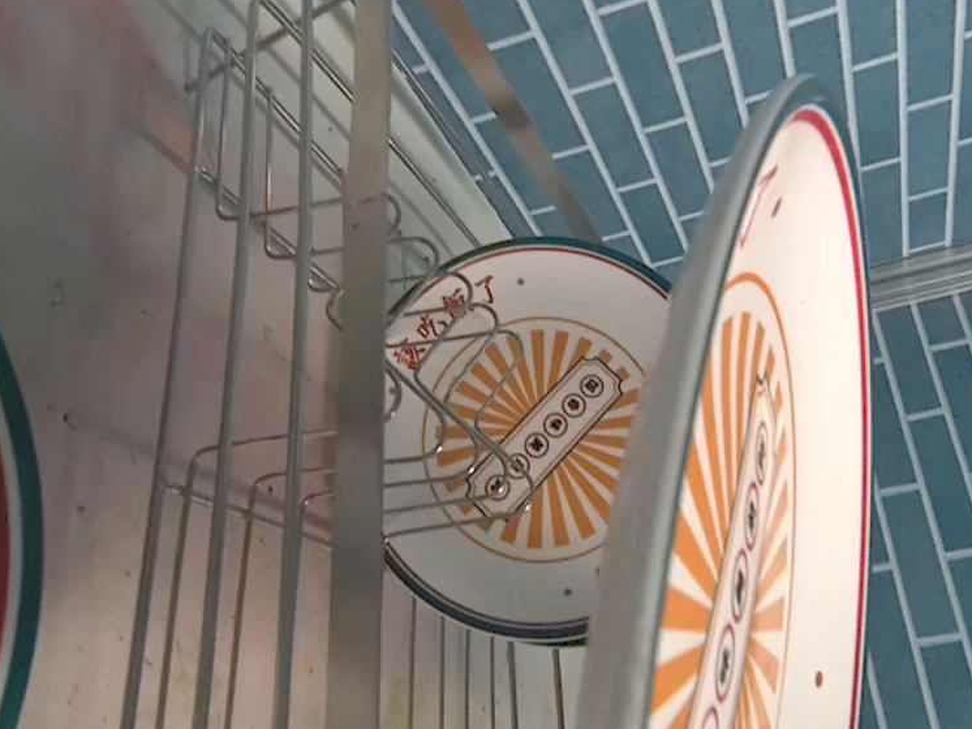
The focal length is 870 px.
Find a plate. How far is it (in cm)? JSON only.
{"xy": [527, 337], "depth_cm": 43.3}
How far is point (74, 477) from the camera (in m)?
0.268
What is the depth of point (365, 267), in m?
0.244
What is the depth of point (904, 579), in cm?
78.5
